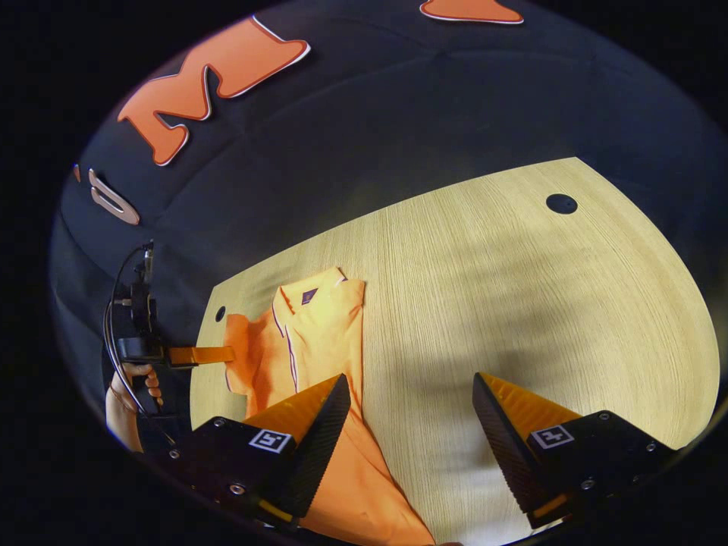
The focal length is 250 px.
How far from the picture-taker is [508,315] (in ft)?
0.750

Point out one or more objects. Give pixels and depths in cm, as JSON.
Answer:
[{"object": "shirt", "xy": [319, 318], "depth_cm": 36.7}, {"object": "table", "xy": [524, 303], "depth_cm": 22.5}]

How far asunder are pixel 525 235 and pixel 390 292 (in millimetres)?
213

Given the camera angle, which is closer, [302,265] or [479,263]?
[479,263]

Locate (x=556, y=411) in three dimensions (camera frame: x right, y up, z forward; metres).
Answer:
(0.084, -0.073, 0.067)

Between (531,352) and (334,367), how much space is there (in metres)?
0.243

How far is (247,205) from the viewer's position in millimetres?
444

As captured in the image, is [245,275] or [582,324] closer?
[582,324]

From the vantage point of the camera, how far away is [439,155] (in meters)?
0.359

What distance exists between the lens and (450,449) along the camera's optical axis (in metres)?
0.169

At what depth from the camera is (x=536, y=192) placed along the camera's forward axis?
0.307m

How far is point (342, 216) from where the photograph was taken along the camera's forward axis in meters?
0.499

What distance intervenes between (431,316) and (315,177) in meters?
0.328

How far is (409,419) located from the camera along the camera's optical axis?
0.697 ft

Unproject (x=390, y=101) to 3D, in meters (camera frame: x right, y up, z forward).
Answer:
(0.023, 0.280, 0.266)

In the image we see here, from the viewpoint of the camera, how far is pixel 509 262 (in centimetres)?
26.7

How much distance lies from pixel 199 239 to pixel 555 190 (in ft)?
2.513

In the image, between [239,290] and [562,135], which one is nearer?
[562,135]
